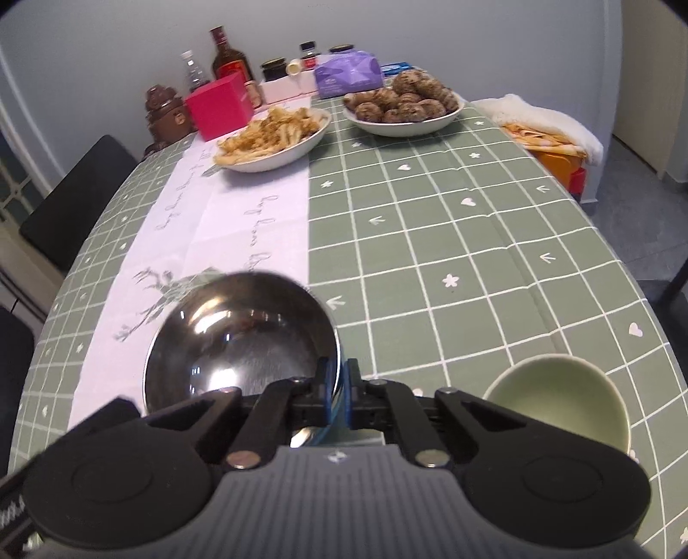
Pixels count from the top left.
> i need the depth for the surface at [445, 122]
about 386 millimetres
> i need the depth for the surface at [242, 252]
about 339 millimetres
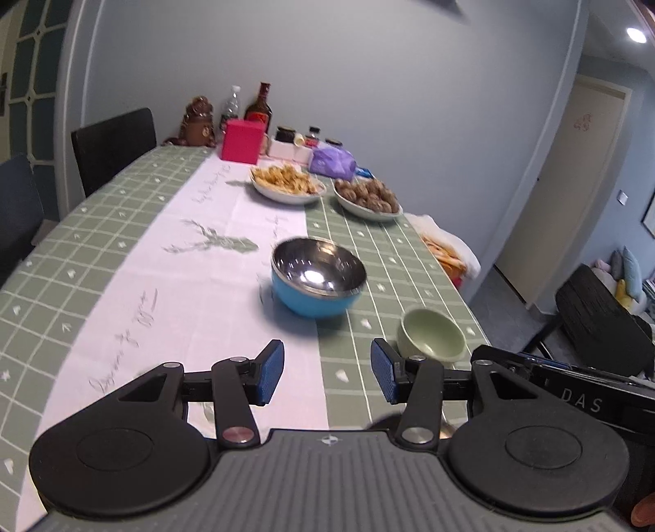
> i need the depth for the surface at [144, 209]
about 506 millimetres
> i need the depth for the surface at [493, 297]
about 2166 millimetres
